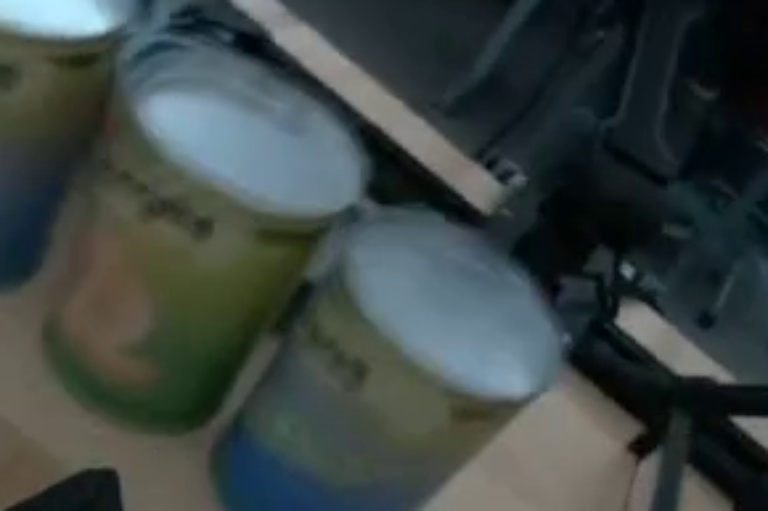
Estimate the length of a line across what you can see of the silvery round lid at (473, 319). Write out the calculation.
Actual size ≈ 6.4 cm
Edge pixels: (364, 229), (549, 383)
Apparent size = √((549 − 364)² + (383 − 229)²) = 241 px
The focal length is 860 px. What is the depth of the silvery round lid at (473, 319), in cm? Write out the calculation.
Depth = focal length × actual size / apparent size = 860 × 6.4 / 241 = 22.8 cm
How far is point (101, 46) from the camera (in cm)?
23.0
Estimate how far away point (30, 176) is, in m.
0.25
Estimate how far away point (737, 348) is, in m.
2.66
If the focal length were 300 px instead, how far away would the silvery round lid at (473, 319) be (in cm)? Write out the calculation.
Depth = focal length × actual size / apparent size = 300 × 6.4 / 241 = 8.0 cm
